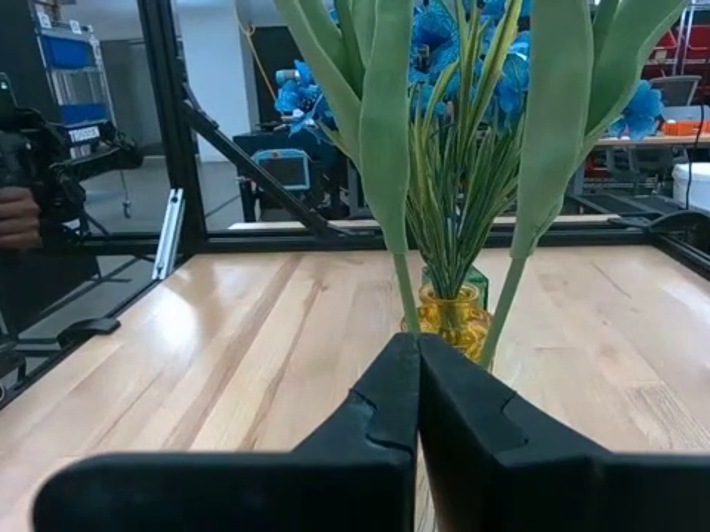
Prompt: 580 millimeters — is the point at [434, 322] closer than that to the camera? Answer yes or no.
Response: yes

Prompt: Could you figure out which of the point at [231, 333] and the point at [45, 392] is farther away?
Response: point at [231, 333]

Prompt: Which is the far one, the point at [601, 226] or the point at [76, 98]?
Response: point at [76, 98]

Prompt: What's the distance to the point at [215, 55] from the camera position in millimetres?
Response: 5032

